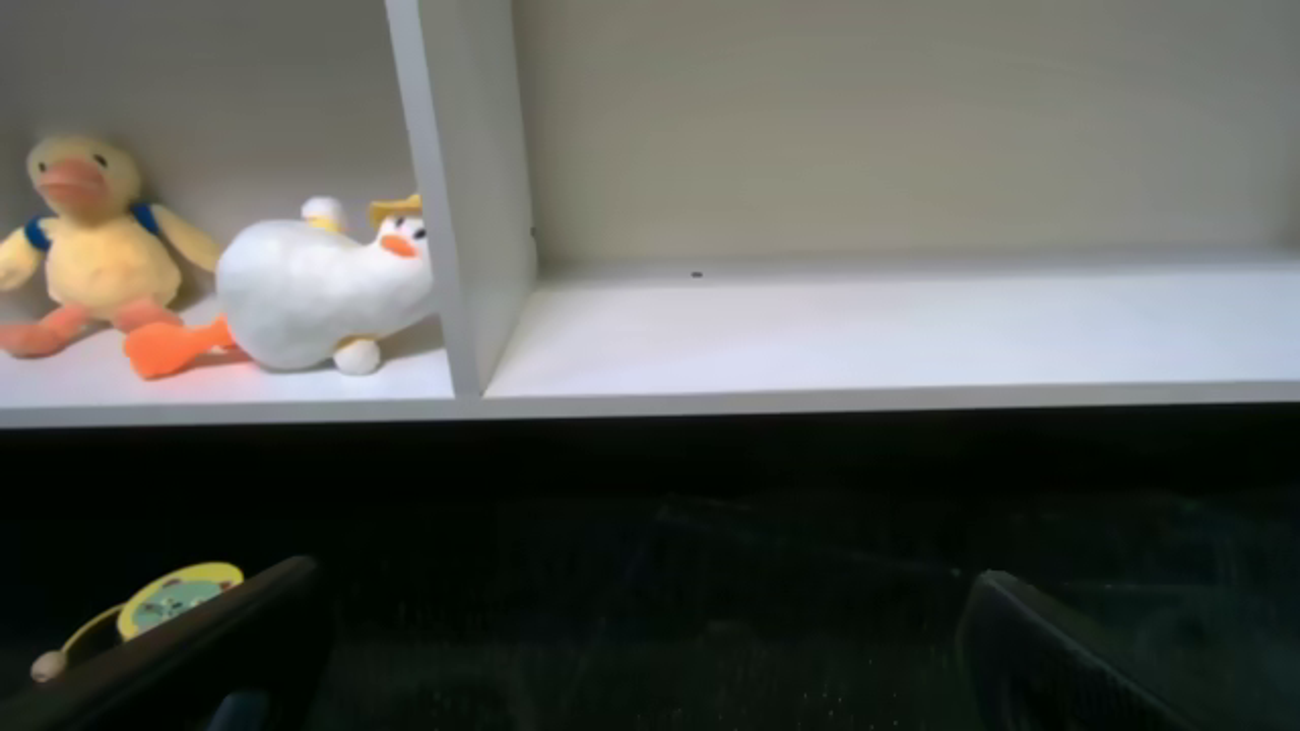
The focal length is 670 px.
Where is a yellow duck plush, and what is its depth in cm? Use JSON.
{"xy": [84, 224], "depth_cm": 38.1}
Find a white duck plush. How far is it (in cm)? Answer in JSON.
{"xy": [305, 295], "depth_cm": 33.0}
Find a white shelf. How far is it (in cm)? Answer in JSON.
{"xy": [874, 334], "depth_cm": 36.7}
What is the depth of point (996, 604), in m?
0.088
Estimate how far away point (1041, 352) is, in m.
0.340
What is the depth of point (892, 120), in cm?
45.1
